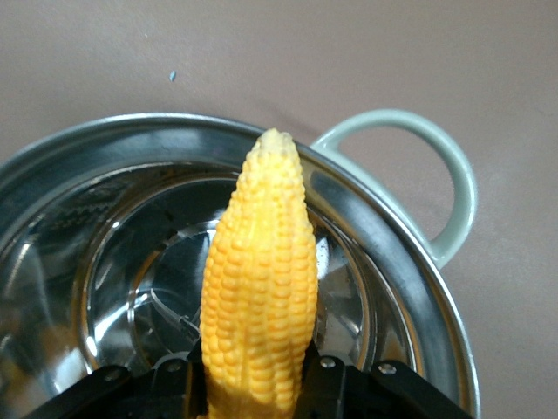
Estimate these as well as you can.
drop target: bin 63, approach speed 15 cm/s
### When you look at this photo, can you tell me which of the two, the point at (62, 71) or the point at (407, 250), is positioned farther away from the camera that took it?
The point at (62, 71)

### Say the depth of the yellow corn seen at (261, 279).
0.11 metres

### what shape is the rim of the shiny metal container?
round

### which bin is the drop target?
bin 63

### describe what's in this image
A black gripper holds a yellow ear of corn over a shiny metal pot or bowl with a pale green handle, on a plain brownish-grey surface.

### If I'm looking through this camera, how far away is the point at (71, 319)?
0.19 metres

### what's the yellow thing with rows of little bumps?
It's an ear of corn.

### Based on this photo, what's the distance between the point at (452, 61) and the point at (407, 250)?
0.18 metres

